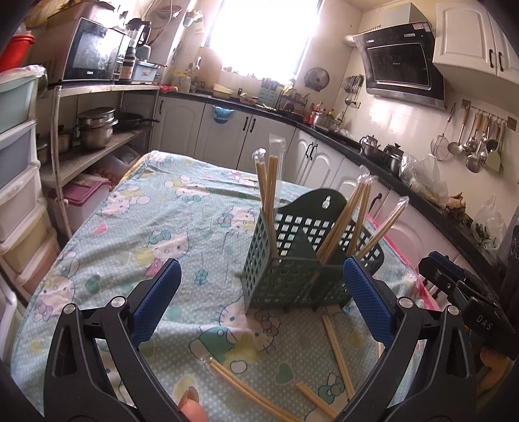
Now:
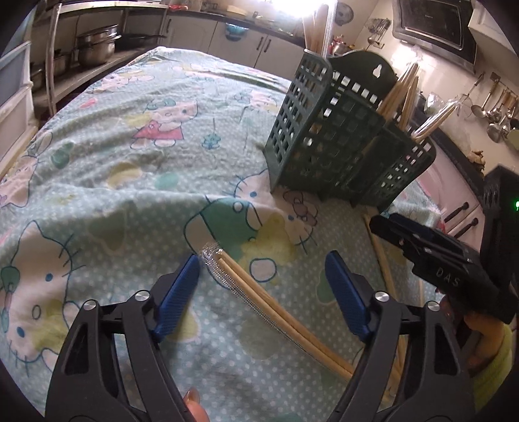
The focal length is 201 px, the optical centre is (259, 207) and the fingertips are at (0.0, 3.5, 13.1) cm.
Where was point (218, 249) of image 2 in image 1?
[210, 357]
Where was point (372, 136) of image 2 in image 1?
[315, 272]
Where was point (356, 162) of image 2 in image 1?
[307, 288]
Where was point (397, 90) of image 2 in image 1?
[346, 213]
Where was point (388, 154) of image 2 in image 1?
[333, 277]
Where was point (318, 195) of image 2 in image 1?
[282, 309]
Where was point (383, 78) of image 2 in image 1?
[333, 204]
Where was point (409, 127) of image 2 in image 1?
[363, 235]
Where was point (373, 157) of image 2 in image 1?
[321, 281]
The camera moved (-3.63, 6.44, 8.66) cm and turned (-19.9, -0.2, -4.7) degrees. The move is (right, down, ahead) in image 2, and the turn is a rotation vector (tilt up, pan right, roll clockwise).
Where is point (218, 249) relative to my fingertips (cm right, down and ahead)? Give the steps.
Match in image 1: (210, 357)
Lens distortion: too large to triangulate
Estimated depth ≈ 13.0 cm
Right of the camera = (x - centre x) * depth / focal length = (218 - 259) * 13.0 / 201 = -2.7 cm
Down from the camera = (y - centre y) * depth / focal length = (249 - 207) * 13.0 / 201 = 2.7 cm
Offset = (right, down, depth) - fingertips = (-2.7, 2.7, 13.0) - (0.0, 3.5, 13.1) = (-2.7, -0.8, -0.1) cm
Is that point where the fingertips would close? maybe
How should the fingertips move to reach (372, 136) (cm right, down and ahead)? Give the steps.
Match in image 1: (315, 272)
Lens distortion: too large to triangulate
Estimated depth ≈ 14.2 cm
Right of the camera ≈ 9.6 cm
Down from the camera ≈ -6.0 cm
Offset = (right, down, depth) - fingertips = (9.6, -6.0, 14.2) - (0.0, 3.5, 13.1) = (9.6, -9.5, 1.1) cm
Is that point where the fingertips would close? no
